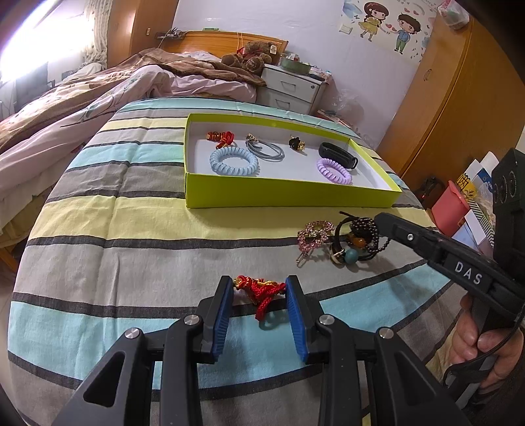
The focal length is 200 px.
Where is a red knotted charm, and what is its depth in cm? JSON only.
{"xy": [260, 288], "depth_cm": 11.9}
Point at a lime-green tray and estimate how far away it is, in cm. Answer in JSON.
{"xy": [289, 198], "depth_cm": 18.3}
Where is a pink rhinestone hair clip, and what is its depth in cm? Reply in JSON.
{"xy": [312, 233], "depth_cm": 17.5}
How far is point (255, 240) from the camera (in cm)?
15.9
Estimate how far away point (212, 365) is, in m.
0.092
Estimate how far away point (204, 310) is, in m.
0.088
